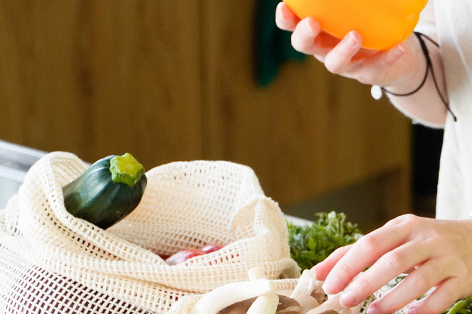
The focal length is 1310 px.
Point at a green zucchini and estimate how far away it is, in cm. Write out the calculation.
Pixel: (106, 190)
Endpoints: (69, 212), (144, 168)
Apparent size = √((144 - 69)² + (212 - 168)²) = 87 px
Real size ≈ 5.9 cm
Depth = focal length · real size / apparent size = 1310 · 5.9 / 87 = 88.8 cm
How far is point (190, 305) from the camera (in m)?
0.778
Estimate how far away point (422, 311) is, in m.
0.831
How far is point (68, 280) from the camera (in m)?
0.847
